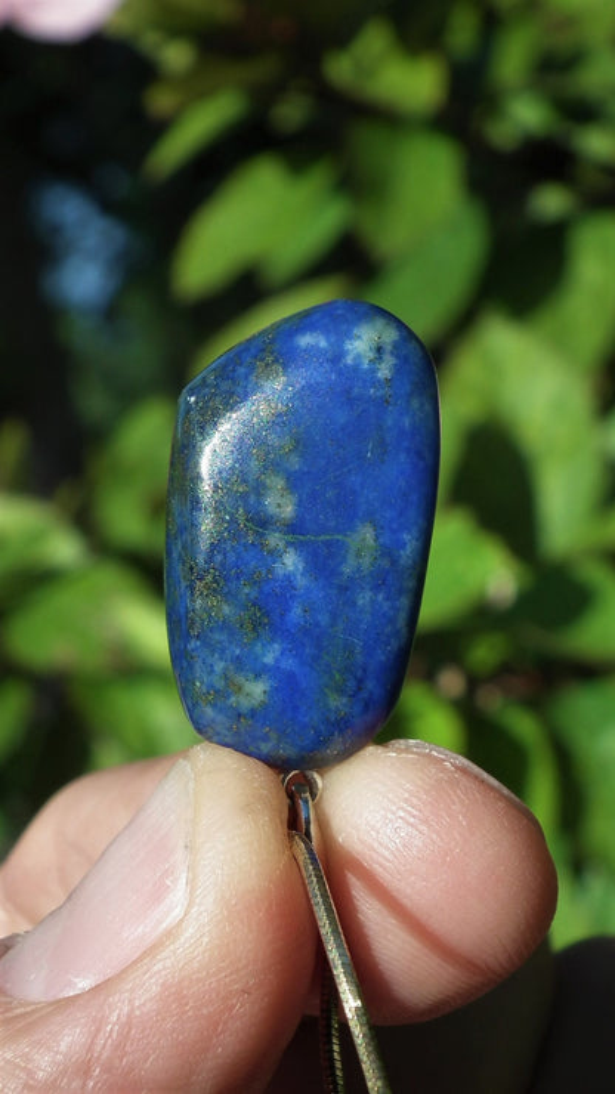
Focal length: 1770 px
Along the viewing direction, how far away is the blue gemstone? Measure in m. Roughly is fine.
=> 0.10 m
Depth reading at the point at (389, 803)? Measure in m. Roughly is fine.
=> 0.10 m
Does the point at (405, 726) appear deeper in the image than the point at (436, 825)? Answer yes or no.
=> Yes
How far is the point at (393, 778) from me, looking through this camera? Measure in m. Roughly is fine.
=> 0.10 m
